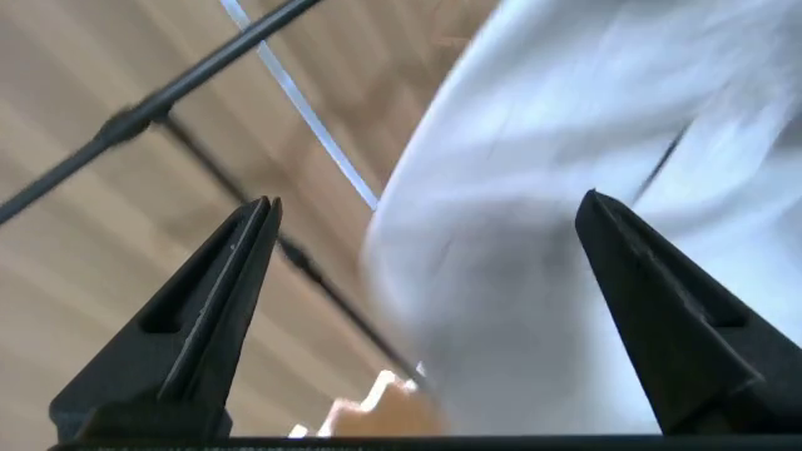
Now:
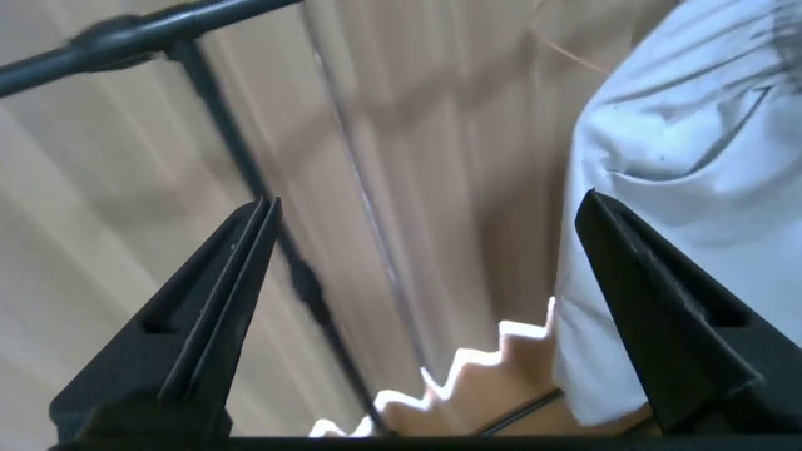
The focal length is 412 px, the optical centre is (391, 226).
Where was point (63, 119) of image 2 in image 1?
[127, 173]
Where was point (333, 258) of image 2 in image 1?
[352, 236]
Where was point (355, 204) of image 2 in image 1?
[352, 190]
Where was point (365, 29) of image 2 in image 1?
[319, 51]
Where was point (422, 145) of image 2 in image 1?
[398, 129]
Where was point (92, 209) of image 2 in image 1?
[160, 231]
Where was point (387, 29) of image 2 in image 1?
[338, 45]
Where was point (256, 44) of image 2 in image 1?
[241, 86]
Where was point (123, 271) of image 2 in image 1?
hidden
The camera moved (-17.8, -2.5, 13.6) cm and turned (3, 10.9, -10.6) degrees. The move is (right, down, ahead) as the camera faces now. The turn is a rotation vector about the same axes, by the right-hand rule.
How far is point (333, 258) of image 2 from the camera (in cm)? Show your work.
Match in image 1: (352, 236)
Lens distortion: small
Corrected for the turn = (352, 236) rotated by (-3, -10.9, 10.6) degrees = (267, 243)
Shift in x = 267 − 333 = -66 px
Pixels from centre = 267 − 391 = -124 px
Depth = (focal length × move right − pixels from centre × move ahead) ÷ shift = (412 × (-17.8) − (-124) × 13.6) ÷ (-66) = (-7333.6 − (-1686.4)) ÷ (-66) = -5647.2 ÷ (-66) = 85.6 cm
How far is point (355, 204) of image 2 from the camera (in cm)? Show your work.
Match in image 1: (352, 190)
Lens distortion: small
Corrected for the turn = (352, 190) rotated by (-3, -10.9, 10.6) degrees = (277, 197)
Shift in x = 277 − 355 = -78 px
Pixels from centre = 277 − 391 = -114 px
Depth = (focal length × move right − pixels from centre × move ahead) ÷ shift = (412 × (-17.8) − (-114) × 13.6) ÷ (-78) = (-7333.6 − (-1550.4)) ÷ (-78) = -5783.2 ÷ (-78) = 74.1 cm
